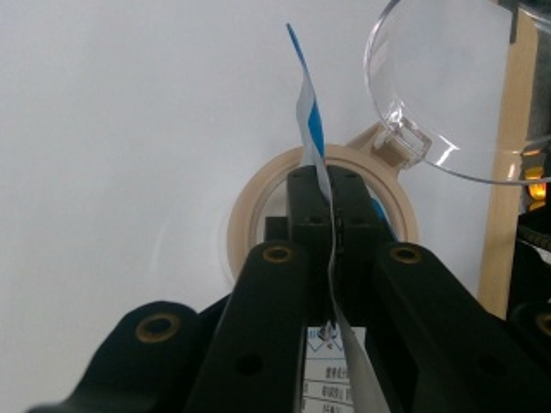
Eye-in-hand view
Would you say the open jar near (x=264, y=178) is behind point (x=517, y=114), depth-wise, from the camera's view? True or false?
False.

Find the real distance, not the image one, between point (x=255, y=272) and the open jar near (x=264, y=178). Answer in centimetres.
7.6 centimetres.

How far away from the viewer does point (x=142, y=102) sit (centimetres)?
23.3 centimetres.

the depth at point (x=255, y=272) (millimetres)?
74 millimetres.

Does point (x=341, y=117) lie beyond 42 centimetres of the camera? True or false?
False.

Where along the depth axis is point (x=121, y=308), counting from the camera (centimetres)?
21.6 centimetres.

